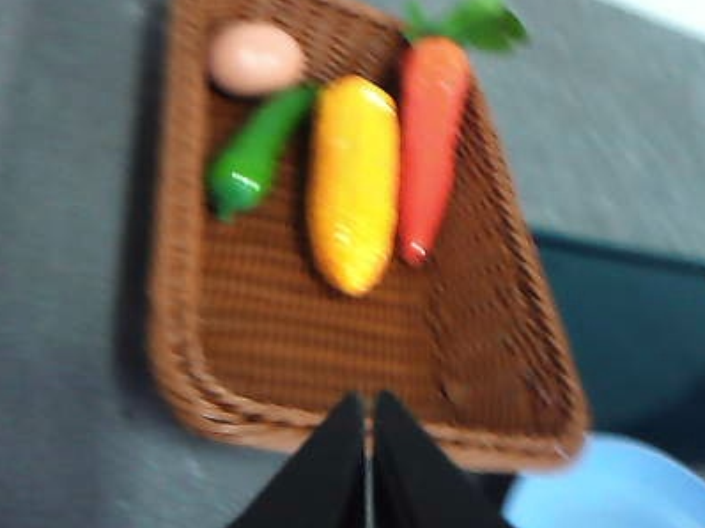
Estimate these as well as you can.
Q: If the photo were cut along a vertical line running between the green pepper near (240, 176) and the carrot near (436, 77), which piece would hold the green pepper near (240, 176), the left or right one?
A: Left
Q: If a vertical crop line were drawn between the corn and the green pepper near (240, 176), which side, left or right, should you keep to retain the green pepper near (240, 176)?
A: Left
